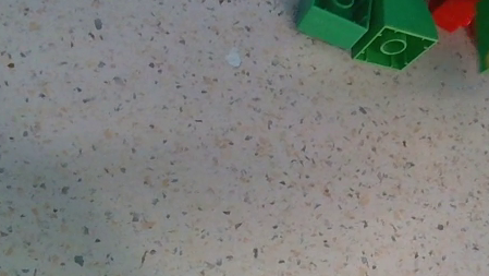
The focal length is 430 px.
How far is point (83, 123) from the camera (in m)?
0.178
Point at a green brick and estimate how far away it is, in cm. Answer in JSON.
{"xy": [402, 31], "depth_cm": 20.4}
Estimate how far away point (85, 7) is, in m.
0.190
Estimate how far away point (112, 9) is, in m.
0.194
